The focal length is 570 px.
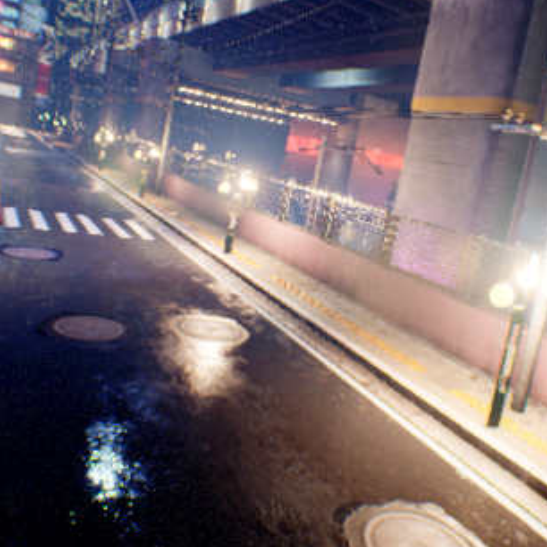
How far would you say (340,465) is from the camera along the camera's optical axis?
661 centimetres

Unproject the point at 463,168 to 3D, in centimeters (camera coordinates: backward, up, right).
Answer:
(-1268, 241, 436)

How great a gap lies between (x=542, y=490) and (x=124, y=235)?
13690 mm

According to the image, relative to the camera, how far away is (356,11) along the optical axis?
2193 cm

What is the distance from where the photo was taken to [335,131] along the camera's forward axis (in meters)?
49.3

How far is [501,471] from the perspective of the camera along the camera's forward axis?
279 inches

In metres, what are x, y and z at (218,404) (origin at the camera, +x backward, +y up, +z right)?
(-7.56, -1.65, -0.68)

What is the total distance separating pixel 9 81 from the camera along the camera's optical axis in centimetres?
7683

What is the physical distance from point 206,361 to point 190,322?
1.80 metres

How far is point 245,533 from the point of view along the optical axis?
5.24 meters

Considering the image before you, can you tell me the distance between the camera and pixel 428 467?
6.91 meters

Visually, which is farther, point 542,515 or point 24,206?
point 24,206

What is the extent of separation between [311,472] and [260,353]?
3.44 metres

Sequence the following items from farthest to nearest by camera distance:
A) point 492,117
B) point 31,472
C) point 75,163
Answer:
point 75,163, point 492,117, point 31,472

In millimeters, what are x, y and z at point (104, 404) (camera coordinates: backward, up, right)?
(-7049, -1521, -1982)

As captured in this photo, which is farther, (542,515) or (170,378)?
(170,378)

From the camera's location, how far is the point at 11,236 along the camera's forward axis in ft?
47.9

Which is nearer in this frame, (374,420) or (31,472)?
(31,472)

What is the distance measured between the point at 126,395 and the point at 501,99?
31.6 feet

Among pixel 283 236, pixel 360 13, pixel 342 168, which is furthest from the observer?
pixel 342 168

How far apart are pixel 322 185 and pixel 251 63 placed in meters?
18.3

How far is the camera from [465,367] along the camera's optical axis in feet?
33.0

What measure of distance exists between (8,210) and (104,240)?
4120mm
